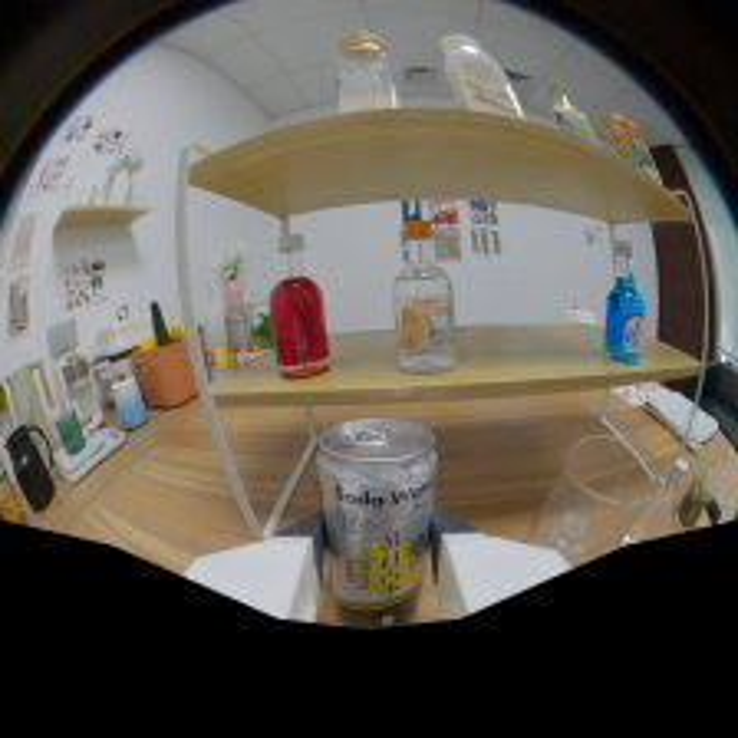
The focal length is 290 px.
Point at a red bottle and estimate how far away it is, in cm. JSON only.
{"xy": [294, 304], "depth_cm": 17.8}
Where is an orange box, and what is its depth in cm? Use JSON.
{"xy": [166, 377], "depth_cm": 53.7}
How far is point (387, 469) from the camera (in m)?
0.096
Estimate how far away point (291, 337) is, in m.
0.184
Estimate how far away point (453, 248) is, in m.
1.782
